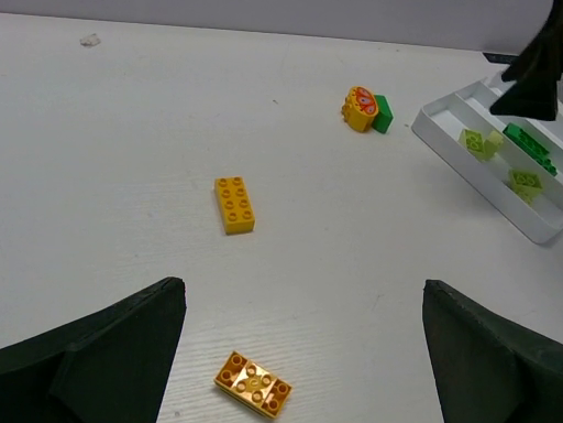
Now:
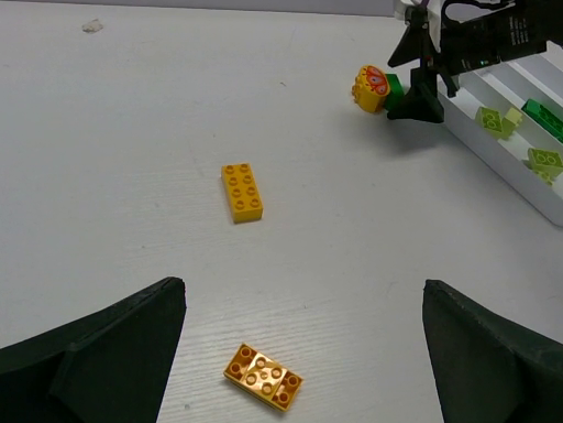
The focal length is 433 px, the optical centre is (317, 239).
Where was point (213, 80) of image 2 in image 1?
[208, 96]
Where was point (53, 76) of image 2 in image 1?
[50, 87]
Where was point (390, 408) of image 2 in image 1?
[377, 417]
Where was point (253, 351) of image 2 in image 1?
[244, 359]
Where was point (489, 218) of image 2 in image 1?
[472, 235]
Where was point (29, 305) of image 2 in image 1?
[20, 311]
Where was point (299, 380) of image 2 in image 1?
[289, 388]
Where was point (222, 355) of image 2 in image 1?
[213, 363]
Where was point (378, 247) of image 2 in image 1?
[366, 260]
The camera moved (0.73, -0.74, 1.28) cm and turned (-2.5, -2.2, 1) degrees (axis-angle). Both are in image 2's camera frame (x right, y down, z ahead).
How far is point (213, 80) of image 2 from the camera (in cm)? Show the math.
Match in image 1: (208, 96)
Lens distortion: small
With the camera's turn undone = (208, 96) rotated by (2.5, 2.2, -1) degrees = (221, 78)
Shift in x = 221 − 213 = 8 px, too small to triangulate
Depth by eye ≈ 57.2 cm
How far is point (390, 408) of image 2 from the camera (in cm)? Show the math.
Match in image 1: (377, 417)
Lens distortion: small
With the camera's turn undone = (377, 417) rotated by (2.5, 2.2, -1) degrees = (396, 395)
Shift in y = 395 − 408 = -13 px
Pixels from centre = 395 − 239 = 156 px
Depth = (focal length × move down − pixels from centre × move ahead) / shift = (433 × (-0.74) − 156 × 1.28) / (-13) = (-320.42 − 199.68) / (-13) = -520.1 / (-13) = 40.0 cm
